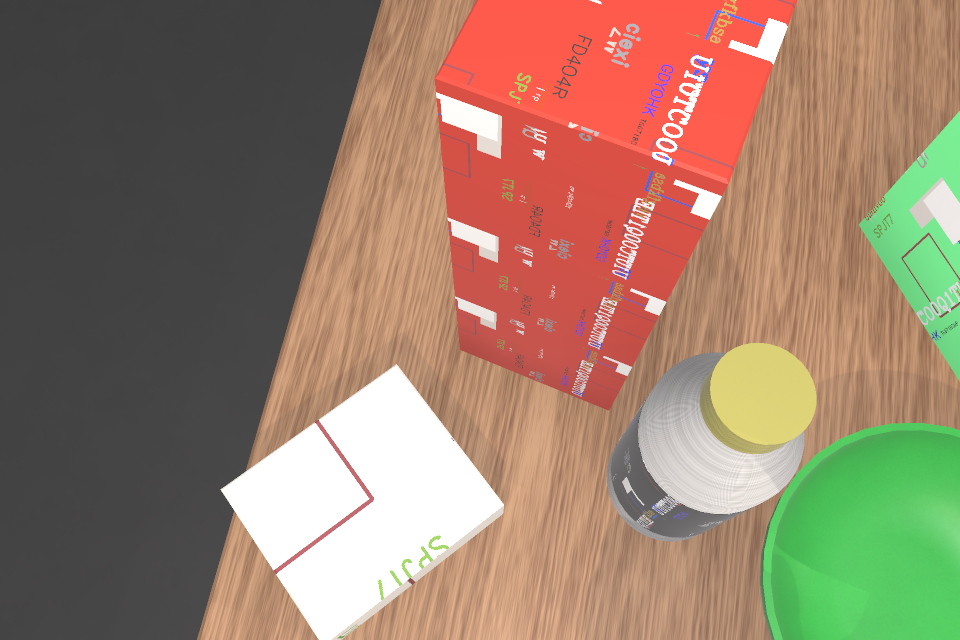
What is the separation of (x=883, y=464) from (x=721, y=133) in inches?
8.83

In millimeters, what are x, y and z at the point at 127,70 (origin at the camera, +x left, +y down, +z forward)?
(490, -346, 1211)

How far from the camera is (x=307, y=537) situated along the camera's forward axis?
34.5 centimetres

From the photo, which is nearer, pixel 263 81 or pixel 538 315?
pixel 538 315

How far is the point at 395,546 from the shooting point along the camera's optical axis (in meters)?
0.34

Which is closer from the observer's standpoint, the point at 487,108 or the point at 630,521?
the point at 487,108

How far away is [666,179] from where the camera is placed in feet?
0.68

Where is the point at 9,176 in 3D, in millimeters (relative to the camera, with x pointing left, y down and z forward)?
(623, -190, 1154)

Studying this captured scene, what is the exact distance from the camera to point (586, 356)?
1.110 feet

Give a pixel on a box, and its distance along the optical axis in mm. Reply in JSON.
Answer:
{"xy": [589, 169], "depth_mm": 216}

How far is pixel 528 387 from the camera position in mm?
395

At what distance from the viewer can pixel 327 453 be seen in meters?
0.36

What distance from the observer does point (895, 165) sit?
433mm

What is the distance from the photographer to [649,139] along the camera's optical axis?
0.20m

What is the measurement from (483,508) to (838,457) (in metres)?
0.15

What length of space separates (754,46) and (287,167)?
1.01 meters

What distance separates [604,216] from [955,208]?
0.656 feet

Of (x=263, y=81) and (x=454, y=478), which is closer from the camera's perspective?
(x=454, y=478)
